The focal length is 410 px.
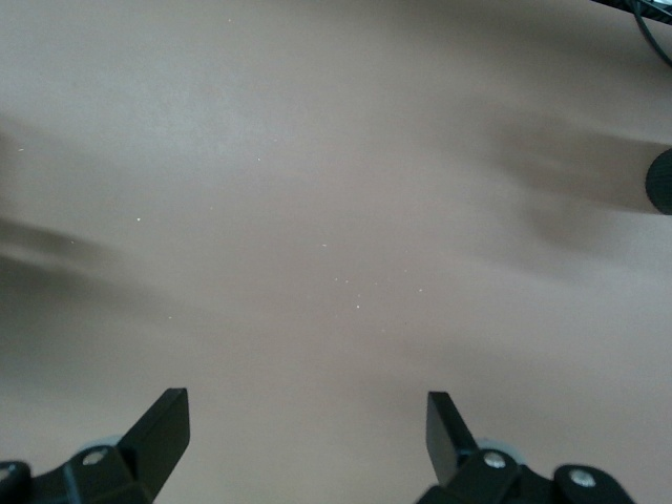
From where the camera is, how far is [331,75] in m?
0.553

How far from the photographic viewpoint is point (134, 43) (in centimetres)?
55.2

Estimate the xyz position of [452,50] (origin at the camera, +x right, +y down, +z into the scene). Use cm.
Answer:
(15.4, -27.6, 54.8)

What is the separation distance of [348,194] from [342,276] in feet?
0.379

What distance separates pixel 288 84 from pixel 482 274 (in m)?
0.379

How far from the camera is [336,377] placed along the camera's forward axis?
594mm

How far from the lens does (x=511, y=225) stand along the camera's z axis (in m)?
0.570

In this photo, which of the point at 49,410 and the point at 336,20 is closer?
the point at 336,20

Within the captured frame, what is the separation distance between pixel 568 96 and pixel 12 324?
86.0 cm

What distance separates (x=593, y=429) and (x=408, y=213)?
1.392 feet

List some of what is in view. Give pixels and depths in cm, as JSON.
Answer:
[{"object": "table", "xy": [305, 421], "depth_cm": 60.2}]

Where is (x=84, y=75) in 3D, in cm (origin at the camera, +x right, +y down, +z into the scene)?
(-35.2, -24.7, 55.7)

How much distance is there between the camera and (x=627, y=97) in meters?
0.552

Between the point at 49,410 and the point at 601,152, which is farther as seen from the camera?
the point at 49,410

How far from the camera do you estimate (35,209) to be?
1.889 ft

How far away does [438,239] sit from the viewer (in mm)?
573

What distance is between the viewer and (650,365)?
0.587m

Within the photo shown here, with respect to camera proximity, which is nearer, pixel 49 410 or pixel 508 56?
pixel 508 56
